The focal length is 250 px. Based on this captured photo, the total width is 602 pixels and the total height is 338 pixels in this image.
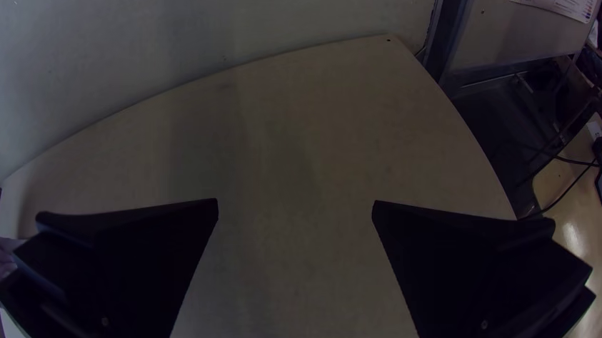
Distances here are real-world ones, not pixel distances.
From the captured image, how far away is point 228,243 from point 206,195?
6.4cm

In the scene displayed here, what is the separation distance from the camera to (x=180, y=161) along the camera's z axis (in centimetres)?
29.5

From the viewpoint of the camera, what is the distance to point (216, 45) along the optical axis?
337 millimetres

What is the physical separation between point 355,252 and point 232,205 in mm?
141

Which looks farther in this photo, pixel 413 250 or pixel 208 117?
pixel 208 117

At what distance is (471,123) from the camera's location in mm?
1265

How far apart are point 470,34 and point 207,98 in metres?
0.580

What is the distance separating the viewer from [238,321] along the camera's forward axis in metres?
0.207

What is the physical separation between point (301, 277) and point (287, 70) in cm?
28.5

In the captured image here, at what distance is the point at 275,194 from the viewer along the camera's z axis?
0.267 metres

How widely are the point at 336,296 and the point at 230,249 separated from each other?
11.8 centimetres

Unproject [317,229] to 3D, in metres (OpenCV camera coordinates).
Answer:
(0.017, 0.063, 0.245)

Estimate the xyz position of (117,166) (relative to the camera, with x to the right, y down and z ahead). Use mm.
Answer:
(-280, 4, 300)

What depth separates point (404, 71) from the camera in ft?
1.085

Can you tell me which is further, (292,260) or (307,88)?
(307,88)

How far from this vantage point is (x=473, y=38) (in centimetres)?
42.0

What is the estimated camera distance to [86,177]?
0.295 meters

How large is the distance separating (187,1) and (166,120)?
18.2 cm

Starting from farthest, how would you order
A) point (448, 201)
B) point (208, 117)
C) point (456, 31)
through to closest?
point (456, 31) → point (208, 117) → point (448, 201)

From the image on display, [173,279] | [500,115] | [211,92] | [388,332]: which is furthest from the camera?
[500,115]

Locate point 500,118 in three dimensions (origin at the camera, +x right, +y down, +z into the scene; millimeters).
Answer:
(1386, -302, 1253)

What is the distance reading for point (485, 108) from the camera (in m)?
1.297

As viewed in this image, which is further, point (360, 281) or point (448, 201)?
point (448, 201)
